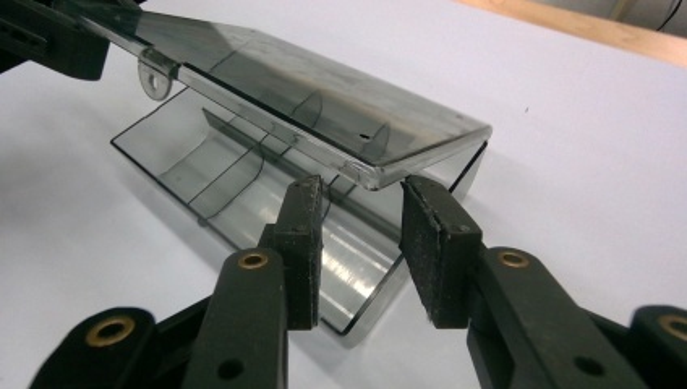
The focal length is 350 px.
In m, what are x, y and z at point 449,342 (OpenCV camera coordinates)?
(0.052, 0.072, 0.170)

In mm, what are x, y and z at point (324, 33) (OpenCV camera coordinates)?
(-17, -155, 338)

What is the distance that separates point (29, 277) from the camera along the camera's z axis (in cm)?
21.7

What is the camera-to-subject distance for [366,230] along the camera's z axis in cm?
20.7

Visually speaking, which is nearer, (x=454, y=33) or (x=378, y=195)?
(x=378, y=195)

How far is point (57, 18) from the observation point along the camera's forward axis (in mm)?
153

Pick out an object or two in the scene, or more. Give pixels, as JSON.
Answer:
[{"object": "small clasp", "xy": [153, 73]}]

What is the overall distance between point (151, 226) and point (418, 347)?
0.589 feet

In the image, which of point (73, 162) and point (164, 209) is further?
point (73, 162)

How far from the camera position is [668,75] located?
261 millimetres

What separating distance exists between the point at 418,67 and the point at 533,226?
0.163m

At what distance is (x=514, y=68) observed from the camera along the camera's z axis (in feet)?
0.927

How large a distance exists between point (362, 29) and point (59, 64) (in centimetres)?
25.0

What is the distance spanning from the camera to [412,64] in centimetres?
29.8

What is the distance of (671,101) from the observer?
0.805 feet

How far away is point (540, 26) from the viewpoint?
0.311 metres

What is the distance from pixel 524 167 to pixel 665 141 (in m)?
0.093

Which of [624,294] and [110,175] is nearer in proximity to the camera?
[624,294]
